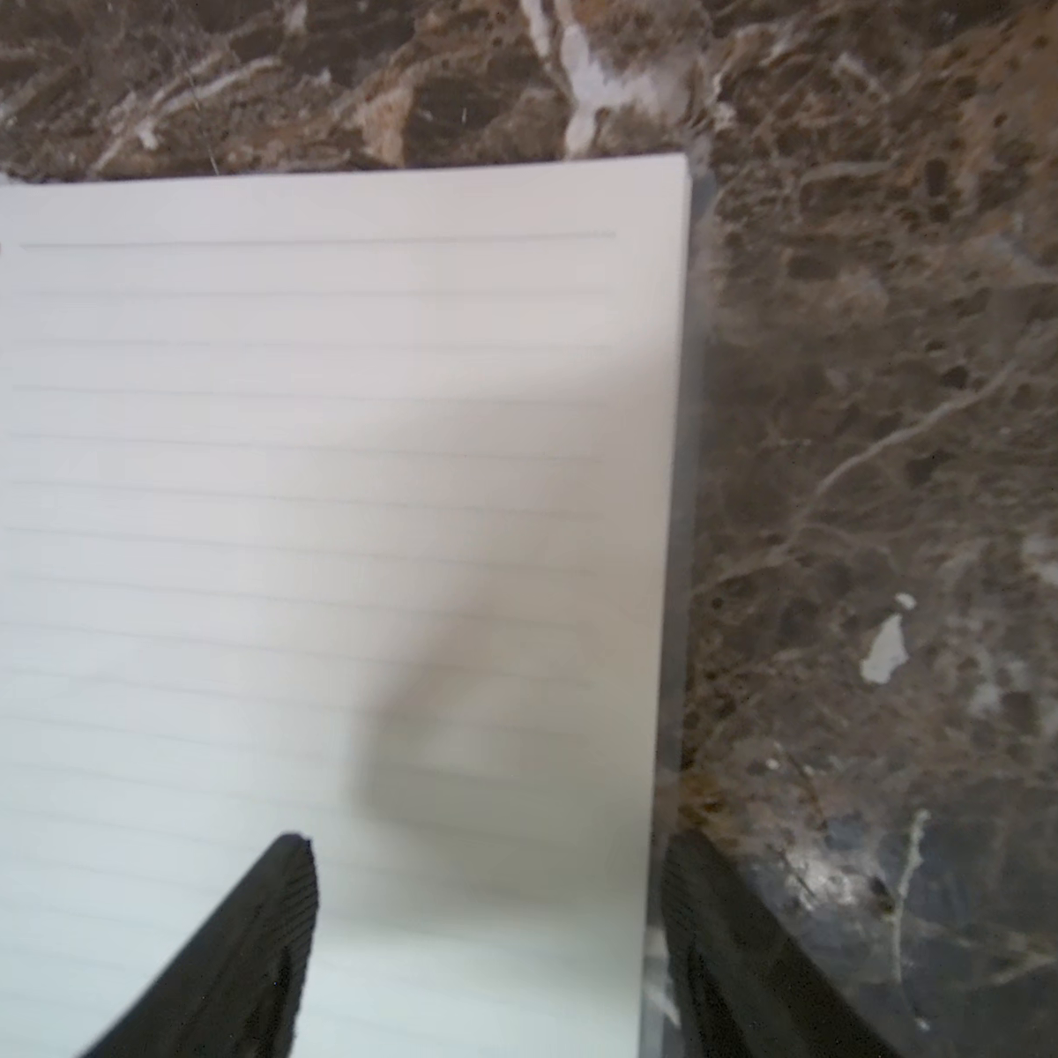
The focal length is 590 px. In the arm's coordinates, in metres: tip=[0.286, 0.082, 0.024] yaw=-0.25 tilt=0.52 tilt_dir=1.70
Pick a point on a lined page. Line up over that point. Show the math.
Lined page: at (312, 619)
Where the gripper would land: (505, 825)
Gap right in the picture ≈ -0.038 m
Gap up in the picture ≈ 0.034 m
Picture right, in the arm's axes = (cos(yaw), sin(yaw)) = (cos(-0.25), sin(-0.25)) = (0.969, -0.247)
Picture up, in the arm's axes = (-sin(yaw), cos(yaw)) = (0.247, 0.969)
Move = gap right · picture right + gap up · picture up = -0.038 · (0.969, -0.247) + 0.034 · (0.247, 0.969) = (-0.028, 0.042) m
Target = tip + move = (0.286, 0.082) + (-0.028, 0.042) = (0.258, 0.124) m
Distance to move = √((-0.028)² + 0.042²) = 0.050 m
Already lined up (within 0.02 m)? 0.050 ≥ 0.02, so no
